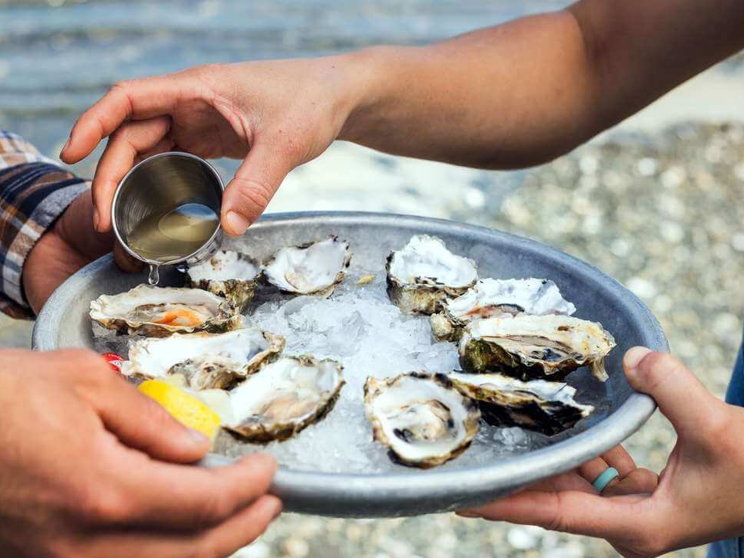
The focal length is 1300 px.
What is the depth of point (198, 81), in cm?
83.0
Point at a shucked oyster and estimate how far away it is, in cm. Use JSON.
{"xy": [203, 356], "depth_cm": 76.4}
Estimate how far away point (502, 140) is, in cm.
94.7
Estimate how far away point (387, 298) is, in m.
0.847
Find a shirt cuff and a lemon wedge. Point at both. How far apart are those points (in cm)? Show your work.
Shirt cuff: pixel (28, 243), depth ≈ 88.1 cm
Lemon wedge: pixel (182, 406), depth ≈ 68.2 cm
Gap in the image plane ≈ 15.7 cm
Depth gap = 88.1 − 68.2 = 19.9 cm
Distance = √(gap in the image plane² + depth gap²) = √(15.7² + 19.9²) = 25.3 cm
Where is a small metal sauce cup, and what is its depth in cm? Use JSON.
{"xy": [164, 197], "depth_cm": 85.0}
